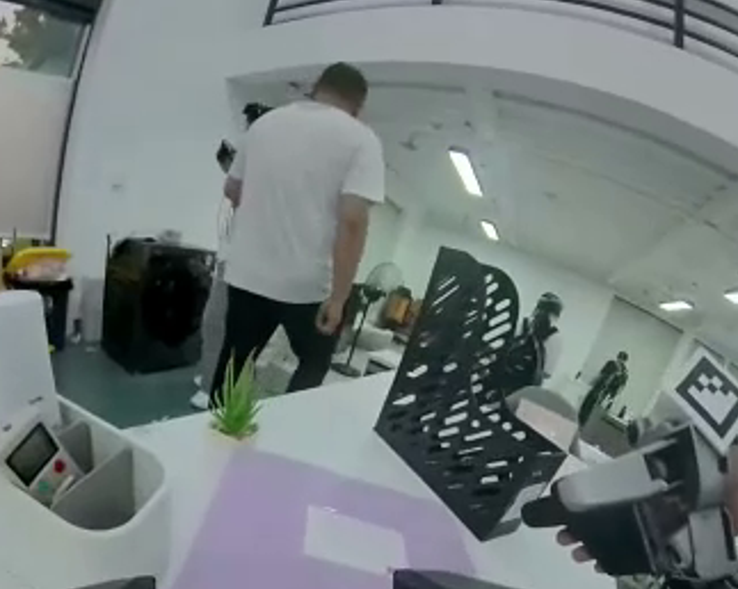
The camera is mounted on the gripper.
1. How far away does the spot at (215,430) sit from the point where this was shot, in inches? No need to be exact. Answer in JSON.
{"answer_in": 12}
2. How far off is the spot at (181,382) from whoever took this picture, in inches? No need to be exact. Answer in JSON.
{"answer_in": 78}
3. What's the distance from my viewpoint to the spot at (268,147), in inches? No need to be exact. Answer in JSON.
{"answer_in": 44}
